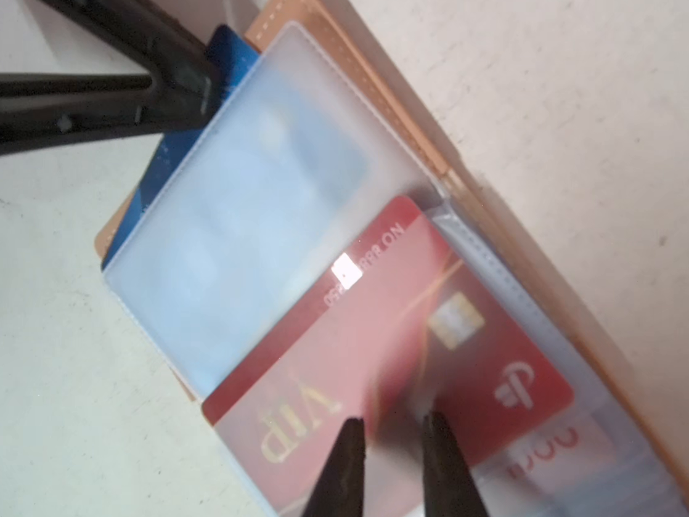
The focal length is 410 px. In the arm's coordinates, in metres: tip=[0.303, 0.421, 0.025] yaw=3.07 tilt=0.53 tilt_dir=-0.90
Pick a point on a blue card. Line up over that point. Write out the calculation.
Blue card: pixel (230, 55)
Spot straight below the gripper: (395, 429)
Gap right in the picture ≈ -0.045 m
Gap up in the picture ≈ 0.084 m
Picture right, in the arm's axes = (cos(yaw), sin(yaw)) = (cos(3.07), sin(3.07)) = (-0.997, 0.072)
Picture up, in the arm's axes = (-sin(yaw), cos(yaw)) = (-0.072, -0.997)
Move = gap right × picture right + gap up × picture up = -0.045 × (-0.997, 0.072) + 0.084 × (-0.072, -0.997) = (0.039, -0.087) m
New position = tip + move = (0.303, 0.421) + (0.039, -0.087) = (0.342, 0.334) m
Distance to move = √(0.039² + (-0.087)²) = 0.095 m
Lined up already (within 0.02 m)? 0.095 ≥ 0.02, so no
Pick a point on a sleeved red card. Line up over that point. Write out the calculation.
Sleeved red card: pixel (388, 321)
Spot straight below the gripper: (395, 429)
Gap right in the picture ≈ -0.001 m
Gap up in the picture ≈ 0.025 m
Picture right, in the arm's axes = (cos(yaw), sin(yaw)) = (cos(3.07), sin(3.07)) = (-0.997, 0.072)
Picture up, in the arm's axes = (-sin(yaw), cos(yaw)) = (-0.072, -0.997)
Move = gap right × picture right + gap up × picture up = -0.001 × (-0.997, 0.072) + 0.025 × (-0.072, -0.997) = (-0.001, -0.025) m
New position = tip + move = (0.303, 0.421) + (-0.001, -0.025) = (0.302, 0.396) m
Distance to move = √((-0.001)² + (-0.025)²) = 0.025 m
Lined up already (within 0.02 m)? 0.025 ≥ 0.02, so no
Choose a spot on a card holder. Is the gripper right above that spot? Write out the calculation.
Card holder: pixel (388, 103)
Spot straight below the gripper: (395, 429)
Gap right in the picture ≈ -0.003 m
Gap up in the picture ≈ 0.071 m
Picture right, in the arm's axes = (cos(yaw), sin(yaw)) = (cos(3.07), sin(3.07)) = (-0.997, 0.072)
Picture up, in the arm's axes = (-sin(yaw), cos(yaw)) = (-0.072, -0.997)
Move = gap right × picture right + gap up × picture up = -0.003 × (-0.997, 0.072) + 0.071 × (-0.072, -0.997) = (-0.002, -0.071) m
New position = tip + move = (0.303, 0.421) + (-0.002, -0.071) = (0.301, 0.350) m
Distance to move = √((-0.002)² + (-0.071)²) = 0.071 m
Lined up (within 0.02 m)? 0.071 ≥ 0.02, so no
